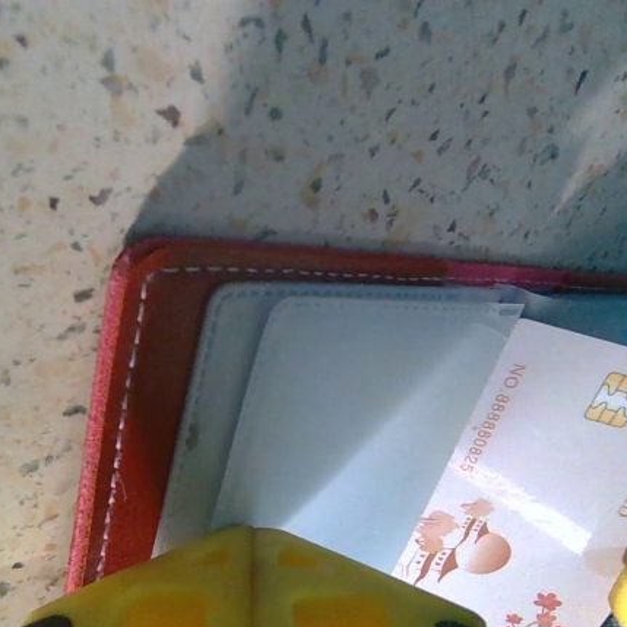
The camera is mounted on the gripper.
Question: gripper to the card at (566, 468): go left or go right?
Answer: right

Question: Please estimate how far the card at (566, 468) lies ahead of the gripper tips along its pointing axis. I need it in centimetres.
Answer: Still 2.6 centimetres.

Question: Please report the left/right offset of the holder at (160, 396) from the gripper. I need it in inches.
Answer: 0.5 inches left, approximately.

